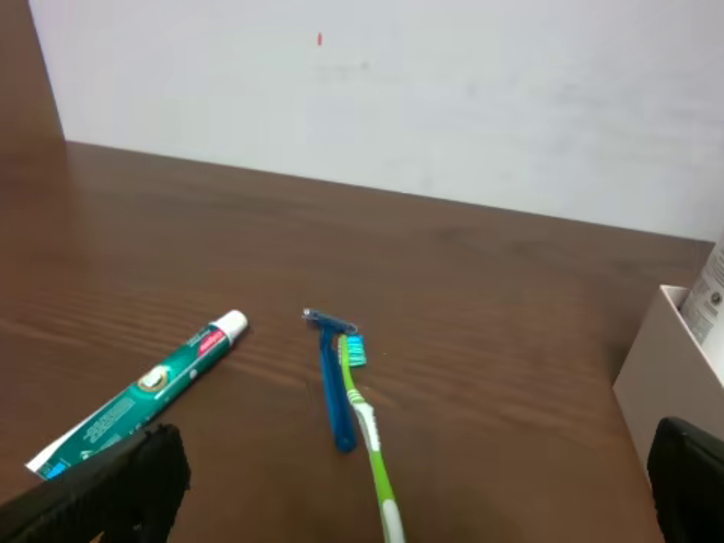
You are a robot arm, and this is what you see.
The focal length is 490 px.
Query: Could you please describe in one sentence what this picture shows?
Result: A few personal care items lie on a dark brown wooden surface in front of a white wall, with a pale box at the right and dark gripper fingers at the lower corners.
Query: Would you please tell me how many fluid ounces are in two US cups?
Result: 16 fluid ounces
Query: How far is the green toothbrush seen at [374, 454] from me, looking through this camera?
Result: 0.278m
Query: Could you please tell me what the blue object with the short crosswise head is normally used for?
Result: Shaving hair
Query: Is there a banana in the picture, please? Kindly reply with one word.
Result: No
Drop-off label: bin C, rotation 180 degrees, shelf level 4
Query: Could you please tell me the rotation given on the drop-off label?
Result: 180 degrees
